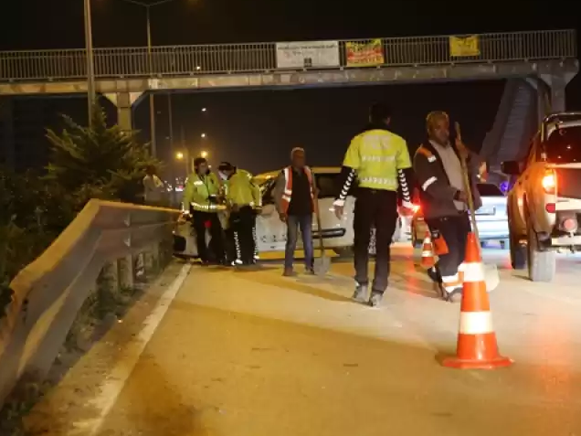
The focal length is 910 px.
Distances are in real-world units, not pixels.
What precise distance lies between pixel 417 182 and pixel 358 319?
1818mm

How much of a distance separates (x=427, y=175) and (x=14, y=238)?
4.25 m

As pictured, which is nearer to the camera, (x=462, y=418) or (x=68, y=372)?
(x=462, y=418)

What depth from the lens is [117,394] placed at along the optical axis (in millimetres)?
5819

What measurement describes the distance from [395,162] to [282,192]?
417 centimetres

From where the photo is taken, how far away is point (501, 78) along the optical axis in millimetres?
36090

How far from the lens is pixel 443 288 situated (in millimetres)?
9550

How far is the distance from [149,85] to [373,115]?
90.3ft

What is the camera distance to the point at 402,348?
7.00 m

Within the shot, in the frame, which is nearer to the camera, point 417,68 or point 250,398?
point 250,398

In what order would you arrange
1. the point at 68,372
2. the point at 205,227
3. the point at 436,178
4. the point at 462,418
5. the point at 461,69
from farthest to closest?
the point at 461,69
the point at 205,227
the point at 436,178
the point at 68,372
the point at 462,418

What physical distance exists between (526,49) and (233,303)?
28.8 m

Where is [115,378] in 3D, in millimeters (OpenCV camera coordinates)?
(-1190, 1094, 6247)

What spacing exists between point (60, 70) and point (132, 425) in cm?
3236

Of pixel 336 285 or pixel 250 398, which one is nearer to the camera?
pixel 250 398

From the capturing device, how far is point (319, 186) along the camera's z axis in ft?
52.6

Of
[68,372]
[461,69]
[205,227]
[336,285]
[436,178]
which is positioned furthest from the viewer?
[461,69]

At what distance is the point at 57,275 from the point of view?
19.1 ft

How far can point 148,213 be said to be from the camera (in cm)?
1190

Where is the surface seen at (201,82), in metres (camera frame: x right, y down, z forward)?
(-3.44, -5.22, 35.34)

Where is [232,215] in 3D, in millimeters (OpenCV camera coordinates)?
(-935, -44, 14756)

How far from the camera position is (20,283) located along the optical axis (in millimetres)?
5132

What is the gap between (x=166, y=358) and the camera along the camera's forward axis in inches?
273
